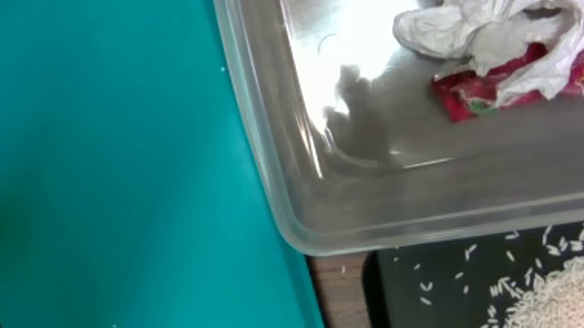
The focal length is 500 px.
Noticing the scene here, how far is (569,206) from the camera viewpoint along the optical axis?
0.209 metres

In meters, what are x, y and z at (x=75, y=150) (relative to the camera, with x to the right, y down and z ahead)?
(-0.152, -0.009, 0.338)

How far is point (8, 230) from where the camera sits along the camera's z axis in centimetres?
35.6

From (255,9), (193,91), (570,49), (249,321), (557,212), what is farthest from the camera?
(249,321)

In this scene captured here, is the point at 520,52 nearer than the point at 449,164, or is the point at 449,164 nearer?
the point at 520,52

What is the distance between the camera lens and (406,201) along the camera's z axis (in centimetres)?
26.5

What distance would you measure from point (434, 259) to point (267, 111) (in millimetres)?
158

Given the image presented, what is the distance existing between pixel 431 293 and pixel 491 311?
0.037 meters

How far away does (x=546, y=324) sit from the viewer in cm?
31.1

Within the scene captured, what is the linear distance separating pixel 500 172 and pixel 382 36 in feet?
0.337

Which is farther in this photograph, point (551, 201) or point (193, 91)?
point (193, 91)

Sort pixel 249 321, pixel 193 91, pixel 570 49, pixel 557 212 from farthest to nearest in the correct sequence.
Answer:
pixel 249 321 > pixel 193 91 > pixel 570 49 > pixel 557 212

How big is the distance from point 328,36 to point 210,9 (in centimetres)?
7.5

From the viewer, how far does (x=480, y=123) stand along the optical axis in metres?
0.296

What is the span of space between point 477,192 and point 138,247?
8.82 inches

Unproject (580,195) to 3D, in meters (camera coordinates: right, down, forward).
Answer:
(0.116, 0.013, 0.211)

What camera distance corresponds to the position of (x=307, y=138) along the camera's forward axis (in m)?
0.311

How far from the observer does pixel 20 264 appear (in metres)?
0.360

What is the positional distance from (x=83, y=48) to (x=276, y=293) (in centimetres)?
21.0

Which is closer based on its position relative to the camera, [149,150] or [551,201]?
[551,201]

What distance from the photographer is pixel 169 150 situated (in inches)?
12.95

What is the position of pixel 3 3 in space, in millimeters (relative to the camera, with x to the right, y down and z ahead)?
(-196, -109, 326)

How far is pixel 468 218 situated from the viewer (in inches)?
8.42
